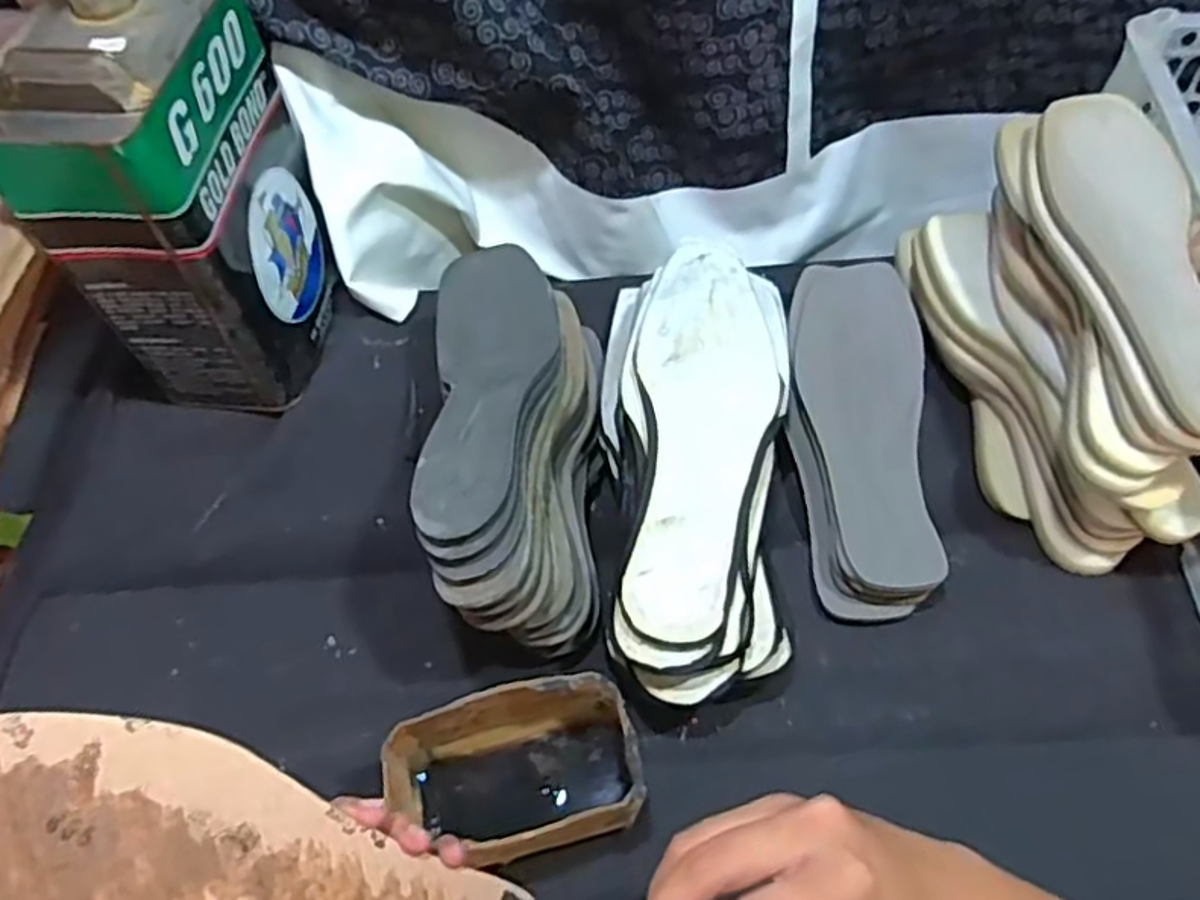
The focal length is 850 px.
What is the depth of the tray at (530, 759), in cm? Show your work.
Opposite edges: (387, 809), (636, 736)
Physical size ≈ 13.7 cm
Size in the image = √((636 − 387)² + (809 − 736)²) = 259 px
Distance = focal length × physical size ÷ size in the image = 850 × 13.7 ÷ 259 = 45.0 cm
